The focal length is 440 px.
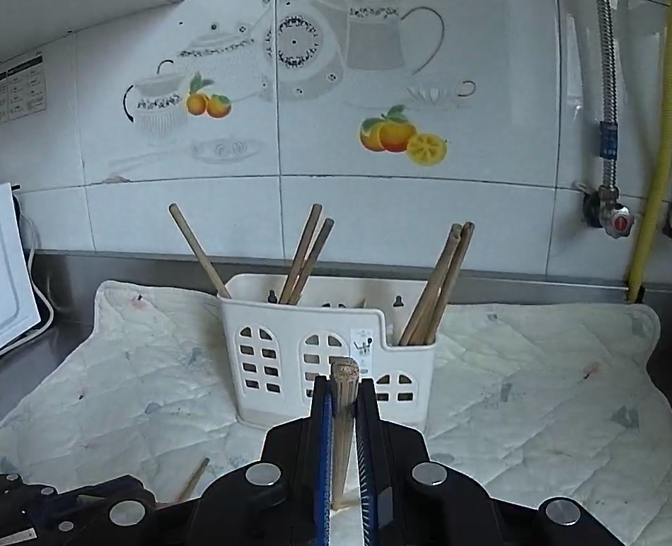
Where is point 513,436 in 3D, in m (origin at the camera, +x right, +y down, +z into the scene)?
(0.178, 0.163, 0.387)

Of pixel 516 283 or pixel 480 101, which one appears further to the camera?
pixel 516 283

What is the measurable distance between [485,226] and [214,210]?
0.344 metres

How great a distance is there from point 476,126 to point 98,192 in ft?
1.765

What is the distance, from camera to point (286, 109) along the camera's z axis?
1.612 ft

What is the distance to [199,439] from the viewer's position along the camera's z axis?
395mm

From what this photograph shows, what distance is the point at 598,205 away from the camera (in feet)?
1.413

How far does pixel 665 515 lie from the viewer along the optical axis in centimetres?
24.9

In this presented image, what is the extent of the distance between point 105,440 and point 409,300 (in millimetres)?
341

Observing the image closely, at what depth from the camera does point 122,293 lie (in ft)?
1.932

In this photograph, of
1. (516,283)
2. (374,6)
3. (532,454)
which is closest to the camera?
(532,454)

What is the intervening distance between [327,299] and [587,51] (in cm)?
40.6

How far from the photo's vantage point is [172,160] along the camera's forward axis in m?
0.544

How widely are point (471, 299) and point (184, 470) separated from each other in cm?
36.6

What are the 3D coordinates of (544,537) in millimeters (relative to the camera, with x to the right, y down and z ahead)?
(36, 46, 59)

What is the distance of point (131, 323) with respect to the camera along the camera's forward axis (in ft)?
1.943

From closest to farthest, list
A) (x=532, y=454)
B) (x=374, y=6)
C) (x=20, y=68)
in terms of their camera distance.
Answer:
(x=532, y=454) < (x=374, y=6) < (x=20, y=68)

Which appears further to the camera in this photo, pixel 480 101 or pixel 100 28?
pixel 100 28

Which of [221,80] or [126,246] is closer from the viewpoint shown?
[221,80]

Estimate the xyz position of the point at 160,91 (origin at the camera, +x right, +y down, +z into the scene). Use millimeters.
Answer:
(-234, -243, 513)

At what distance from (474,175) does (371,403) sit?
1.376 ft

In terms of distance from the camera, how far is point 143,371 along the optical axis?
0.505 m

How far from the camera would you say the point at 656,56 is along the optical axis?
364 millimetres
